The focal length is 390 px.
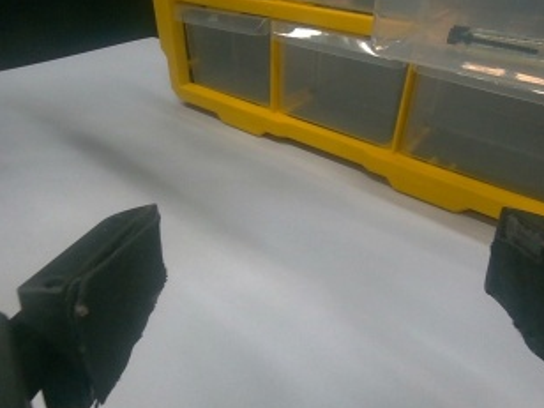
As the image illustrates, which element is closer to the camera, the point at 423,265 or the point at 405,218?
the point at 423,265

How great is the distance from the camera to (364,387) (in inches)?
6.90

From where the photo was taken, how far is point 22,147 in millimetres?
359

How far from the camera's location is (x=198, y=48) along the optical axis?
1.270 feet

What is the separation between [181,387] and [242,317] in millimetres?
46

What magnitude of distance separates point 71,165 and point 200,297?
0.20m

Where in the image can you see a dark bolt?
(498, 41)

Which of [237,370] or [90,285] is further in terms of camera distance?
[237,370]

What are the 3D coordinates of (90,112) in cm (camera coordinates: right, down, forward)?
(-19.5, -9.9, 42.0)

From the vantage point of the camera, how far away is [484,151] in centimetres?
25.5

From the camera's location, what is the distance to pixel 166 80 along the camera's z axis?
49.9cm

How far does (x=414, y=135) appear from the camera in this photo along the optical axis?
0.928 ft

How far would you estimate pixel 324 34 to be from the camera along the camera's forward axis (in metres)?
0.28

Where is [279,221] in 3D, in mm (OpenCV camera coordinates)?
(6, 13, 273)

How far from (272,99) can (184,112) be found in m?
0.12

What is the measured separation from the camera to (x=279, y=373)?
0.597ft

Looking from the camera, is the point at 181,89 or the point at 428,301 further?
the point at 181,89

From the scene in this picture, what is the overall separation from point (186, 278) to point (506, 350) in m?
0.18
